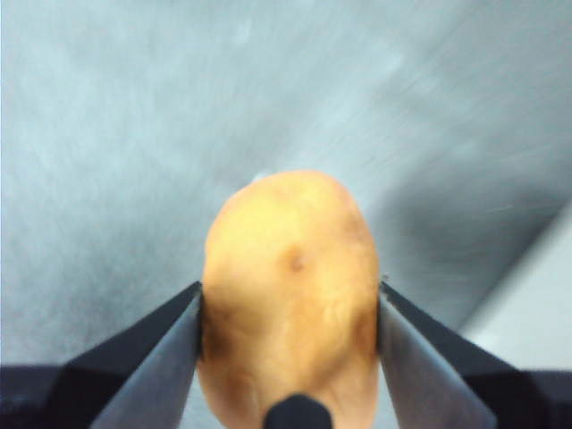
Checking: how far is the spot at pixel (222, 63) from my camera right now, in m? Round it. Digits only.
0.35
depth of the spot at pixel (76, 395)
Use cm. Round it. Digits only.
6
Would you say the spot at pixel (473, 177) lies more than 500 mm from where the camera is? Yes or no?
No
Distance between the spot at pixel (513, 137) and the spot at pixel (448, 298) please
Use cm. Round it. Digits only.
14
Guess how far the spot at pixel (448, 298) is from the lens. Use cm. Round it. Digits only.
30
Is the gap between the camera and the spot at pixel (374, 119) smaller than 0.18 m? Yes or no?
No
